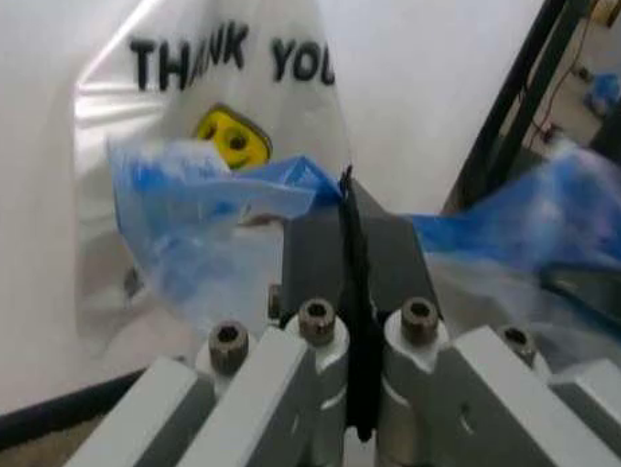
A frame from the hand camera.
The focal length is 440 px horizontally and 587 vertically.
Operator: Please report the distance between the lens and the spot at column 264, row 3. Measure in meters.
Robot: 0.391 meters
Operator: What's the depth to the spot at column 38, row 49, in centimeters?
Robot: 33.4 centimeters
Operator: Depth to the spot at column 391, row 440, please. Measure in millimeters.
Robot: 93 millimeters
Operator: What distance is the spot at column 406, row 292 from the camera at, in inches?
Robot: 3.8 inches
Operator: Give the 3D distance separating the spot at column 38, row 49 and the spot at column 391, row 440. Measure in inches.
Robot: 14.3 inches
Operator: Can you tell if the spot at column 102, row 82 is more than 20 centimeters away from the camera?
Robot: Yep
